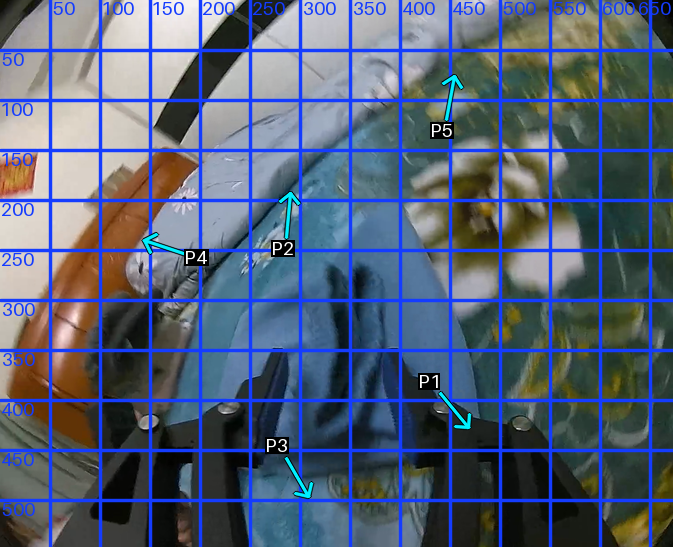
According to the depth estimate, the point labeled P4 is thirty-six inches from the camera.
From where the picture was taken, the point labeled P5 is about eleven inches away.
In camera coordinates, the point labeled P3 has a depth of six inches.
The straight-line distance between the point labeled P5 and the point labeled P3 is twenty inches.
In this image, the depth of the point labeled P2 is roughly twenty-two inches.
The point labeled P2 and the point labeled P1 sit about twenty-one inches from each other.
